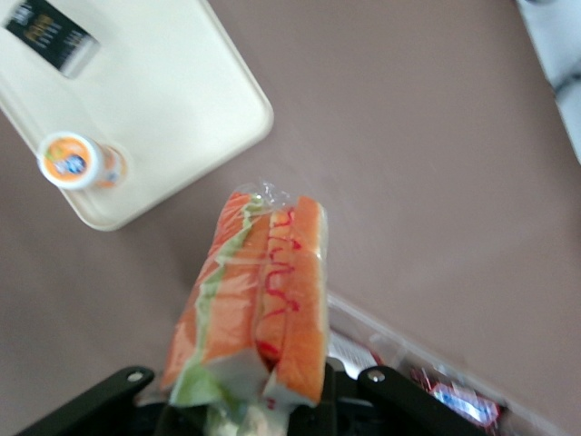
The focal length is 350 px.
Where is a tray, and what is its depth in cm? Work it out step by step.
Position in the image: (166, 93)
Edge pixels: (29, 146), (222, 27)
Span in the image = √((222 - 29)² + (146 - 27)²) = 227 px
Real span ≈ 27.1 cm
Distance from the camera = focal length × real span / span in the image = 350 × 27.1 / 227 = 41.8 cm
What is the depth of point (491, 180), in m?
0.474
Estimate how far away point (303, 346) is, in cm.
8.8
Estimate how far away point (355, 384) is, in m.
0.102
